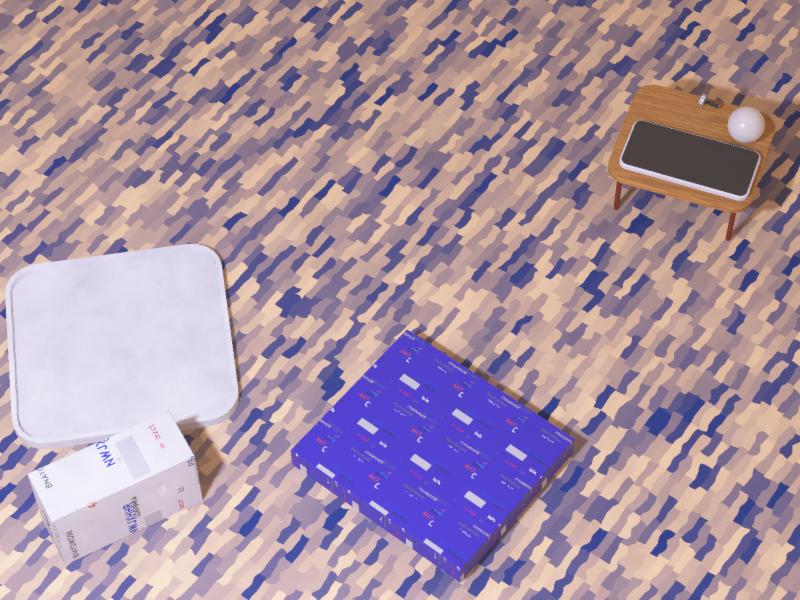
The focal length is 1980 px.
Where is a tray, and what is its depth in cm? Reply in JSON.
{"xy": [119, 344], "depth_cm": 226.2}
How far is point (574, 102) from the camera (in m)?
2.470
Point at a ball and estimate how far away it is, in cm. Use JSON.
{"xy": [746, 125], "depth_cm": 229.9}
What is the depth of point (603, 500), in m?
2.142
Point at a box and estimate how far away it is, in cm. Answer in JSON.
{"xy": [116, 487], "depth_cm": 204.7}
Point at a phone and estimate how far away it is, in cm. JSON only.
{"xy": [690, 160], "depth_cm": 230.7}
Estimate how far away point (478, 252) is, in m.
2.337
